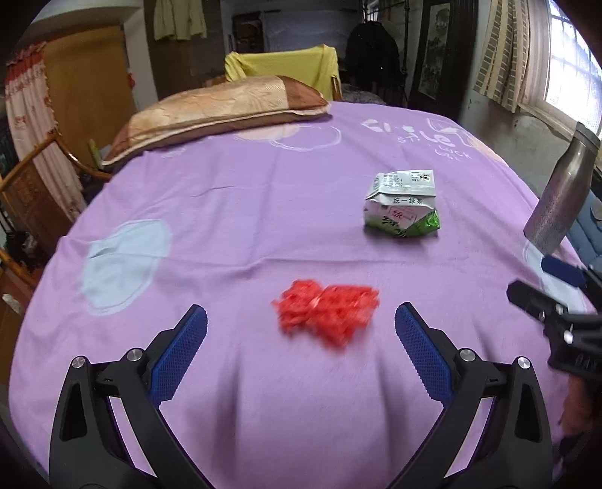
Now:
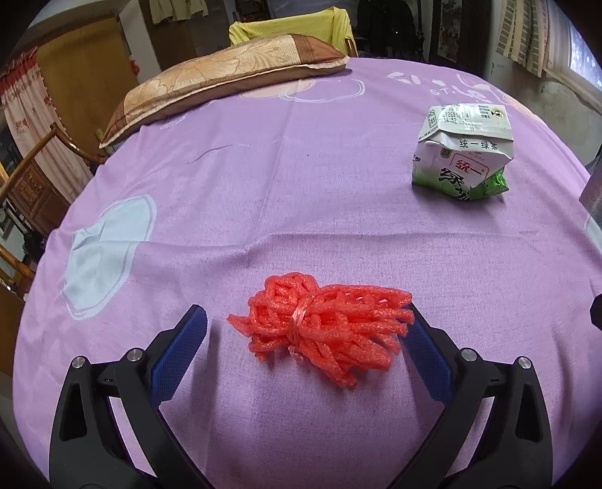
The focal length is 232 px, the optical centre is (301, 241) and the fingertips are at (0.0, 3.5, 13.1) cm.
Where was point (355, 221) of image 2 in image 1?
[321, 251]
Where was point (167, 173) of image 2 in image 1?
[177, 203]
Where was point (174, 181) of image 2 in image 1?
[184, 210]
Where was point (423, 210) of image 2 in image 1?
[369, 244]
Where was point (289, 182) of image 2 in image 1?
[276, 220]
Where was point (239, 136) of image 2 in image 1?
[237, 178]
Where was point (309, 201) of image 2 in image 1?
[291, 235]
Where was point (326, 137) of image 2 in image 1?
[304, 186]
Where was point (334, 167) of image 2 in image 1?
[310, 210]
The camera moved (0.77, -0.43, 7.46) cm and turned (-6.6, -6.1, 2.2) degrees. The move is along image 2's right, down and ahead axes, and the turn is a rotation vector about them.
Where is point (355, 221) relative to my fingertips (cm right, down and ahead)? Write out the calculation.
Match in image 1: (321, 251)
Lens distortion: small
With the camera's turn undone = (321, 251) rotated by (6.6, 6.1, -2.2) degrees = (346, 223)
Parallax in x = 346 − 355 = -9 px, too small to triangulate
Estimated depth ≈ 14.7 cm
Right of the camera = (x − centre x) × depth ÷ focal length = (355 − 301) × 14.7 ÷ 232 = 3.4 cm
Down from the camera = (y − centre y) × depth ÷ focal length = (221 − 241) × 14.7 ÷ 232 = -1.3 cm
Offset = (right, down, depth) − fingertips = (3.4, -1.3, 14.7) − (0.0, 3.5, 13.1) = (3.4, -4.8, 1.6) cm
Between the fingers? no
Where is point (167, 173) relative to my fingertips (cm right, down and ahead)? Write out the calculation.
Match in image 1: (177, 203)
Lens distortion: too large to triangulate
Estimated depth ≈ 22.9 cm
Right of the camera ≈ -15.6 cm
Down from the camera ≈ -7.8 cm
Offset = (right, down, depth) − fingertips = (-15.6, -7.8, 22.9) − (0.0, 3.5, 13.1) = (-15.6, -11.3, 9.8) cm
Between the fingers? no
